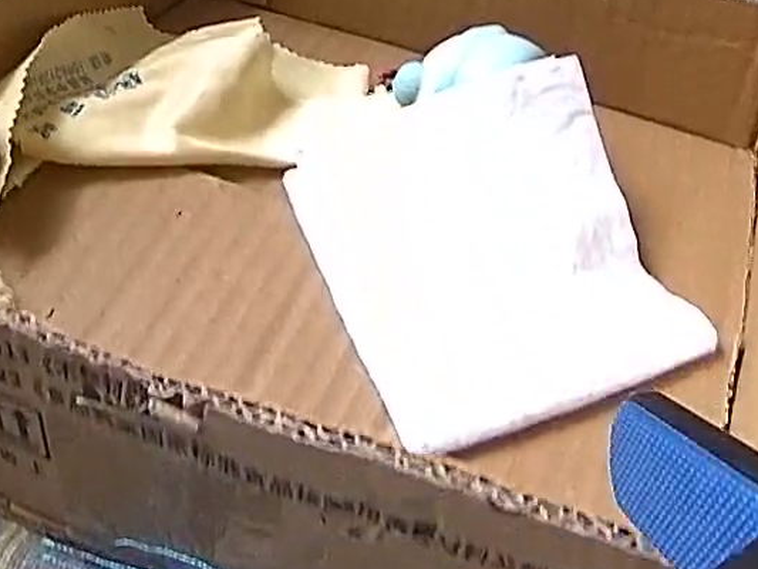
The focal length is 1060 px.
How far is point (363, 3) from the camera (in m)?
0.415
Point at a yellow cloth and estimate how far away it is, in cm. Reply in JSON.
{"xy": [141, 98], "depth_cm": 35.0}
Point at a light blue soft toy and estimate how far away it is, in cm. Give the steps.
Pixel: (468, 59)
Edge pixels: (388, 84), (523, 37)
Size in pixels = √((523 - 388)² + (84 - 37)²) = 143 px
Actual size ≈ 4.8 cm
Distance from the camera = focal length × actual size / size in pixels = 1060 × 4.8 / 143 = 35.6 cm
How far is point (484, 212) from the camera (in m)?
0.302
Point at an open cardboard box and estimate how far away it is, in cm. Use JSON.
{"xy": [255, 454], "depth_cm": 19.3}
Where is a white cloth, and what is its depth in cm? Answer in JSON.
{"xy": [497, 269], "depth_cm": 29.3}
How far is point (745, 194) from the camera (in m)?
0.356
